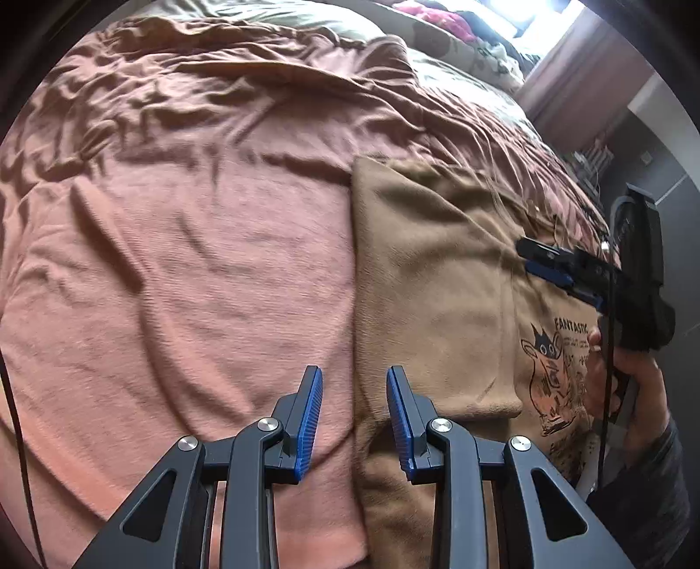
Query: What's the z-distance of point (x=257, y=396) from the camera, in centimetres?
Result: approximately 12.7 cm
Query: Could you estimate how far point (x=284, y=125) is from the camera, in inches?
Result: approximately 8.7 in
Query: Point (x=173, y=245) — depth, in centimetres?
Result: approximately 14.4 cm
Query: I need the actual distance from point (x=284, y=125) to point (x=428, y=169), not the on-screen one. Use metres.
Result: approximately 0.155 m
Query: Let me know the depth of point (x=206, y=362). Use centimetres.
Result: approximately 12.3 cm
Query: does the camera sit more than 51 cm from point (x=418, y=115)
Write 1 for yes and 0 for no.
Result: 0
